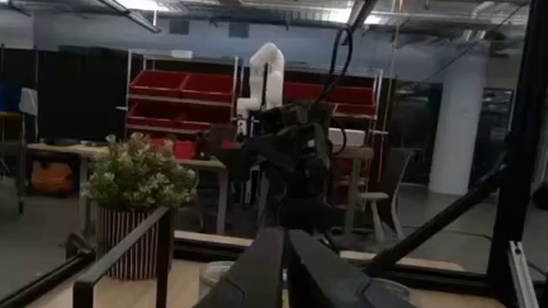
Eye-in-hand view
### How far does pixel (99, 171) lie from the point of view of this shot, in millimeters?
659 mm

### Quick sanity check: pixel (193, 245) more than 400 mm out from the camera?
Yes

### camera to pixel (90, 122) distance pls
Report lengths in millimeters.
3771 mm

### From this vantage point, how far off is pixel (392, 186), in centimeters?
302.2 cm

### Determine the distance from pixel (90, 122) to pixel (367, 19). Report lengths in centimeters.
292.6 cm

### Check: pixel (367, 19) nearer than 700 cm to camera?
Yes

